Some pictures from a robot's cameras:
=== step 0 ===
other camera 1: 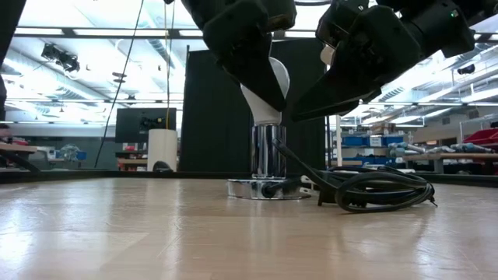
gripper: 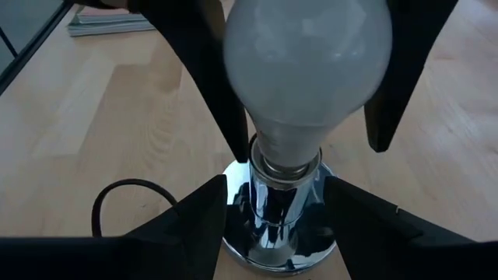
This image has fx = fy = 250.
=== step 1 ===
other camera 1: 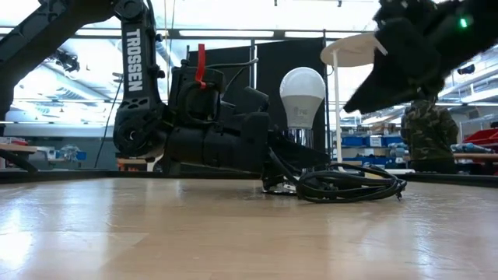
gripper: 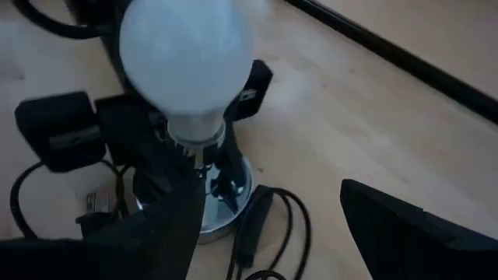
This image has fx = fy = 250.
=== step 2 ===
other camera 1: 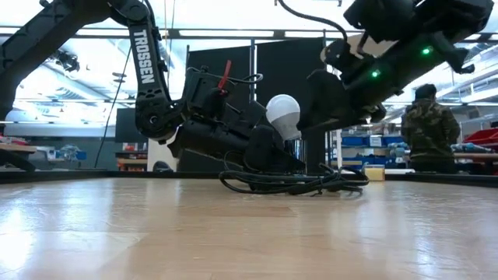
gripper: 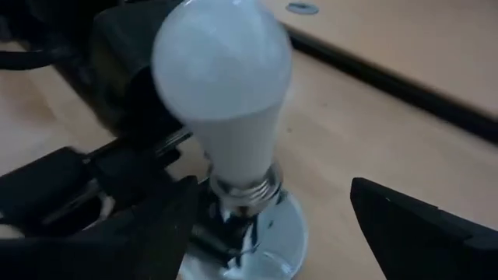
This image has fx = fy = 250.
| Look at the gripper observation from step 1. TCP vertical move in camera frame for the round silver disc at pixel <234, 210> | down |
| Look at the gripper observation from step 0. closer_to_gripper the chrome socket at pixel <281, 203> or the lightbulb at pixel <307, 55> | chrome socket |
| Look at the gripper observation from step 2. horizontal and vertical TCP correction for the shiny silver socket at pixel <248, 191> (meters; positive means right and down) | [-0.013, 0.021] |
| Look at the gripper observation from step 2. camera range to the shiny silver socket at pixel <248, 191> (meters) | 0.143 |
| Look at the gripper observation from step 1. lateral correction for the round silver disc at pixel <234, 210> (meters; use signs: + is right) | -0.023 |
